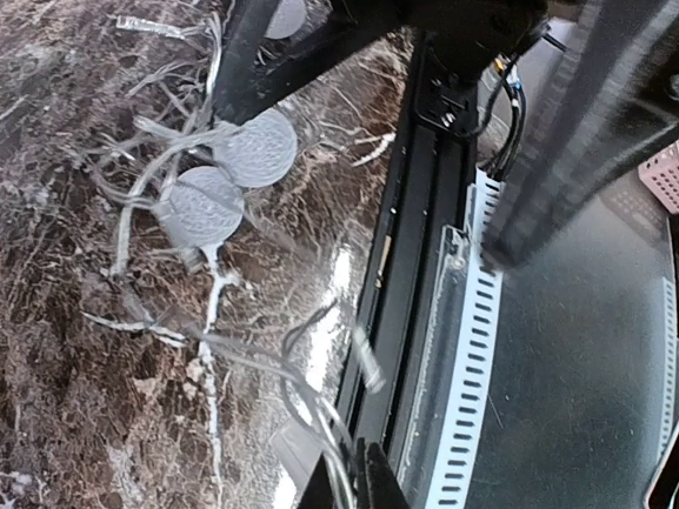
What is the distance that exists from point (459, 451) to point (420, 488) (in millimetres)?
43

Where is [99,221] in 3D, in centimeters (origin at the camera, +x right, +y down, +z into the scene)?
(-16.4, -2.2, 24.3)

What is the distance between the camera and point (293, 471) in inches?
9.55

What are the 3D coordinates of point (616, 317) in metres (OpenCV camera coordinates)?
(0.319, 0.075, 0.388)

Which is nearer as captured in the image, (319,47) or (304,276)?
(319,47)

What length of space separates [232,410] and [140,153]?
0.628 feet

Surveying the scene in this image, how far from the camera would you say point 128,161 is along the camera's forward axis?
10.24 inches

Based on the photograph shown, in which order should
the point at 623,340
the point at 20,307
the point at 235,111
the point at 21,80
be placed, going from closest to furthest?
the point at 235,111 → the point at 20,307 → the point at 21,80 → the point at 623,340

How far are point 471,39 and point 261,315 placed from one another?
0.687 ft

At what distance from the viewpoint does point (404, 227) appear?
1.053ft

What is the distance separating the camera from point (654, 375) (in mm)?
395

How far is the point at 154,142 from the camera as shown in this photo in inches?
10.63

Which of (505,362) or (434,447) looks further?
(505,362)

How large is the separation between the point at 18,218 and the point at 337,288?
0.239 metres

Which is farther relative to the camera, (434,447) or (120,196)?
(434,447)

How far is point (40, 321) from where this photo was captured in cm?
21.2

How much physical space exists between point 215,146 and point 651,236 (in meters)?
0.578

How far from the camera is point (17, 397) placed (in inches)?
7.56

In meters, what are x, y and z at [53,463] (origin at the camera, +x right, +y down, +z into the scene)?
(-0.183, 0.135, 0.190)

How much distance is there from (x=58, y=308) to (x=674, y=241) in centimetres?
78.2

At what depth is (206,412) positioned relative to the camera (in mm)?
236

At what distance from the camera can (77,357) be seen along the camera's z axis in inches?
8.48

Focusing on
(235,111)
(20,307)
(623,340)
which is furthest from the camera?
(623,340)
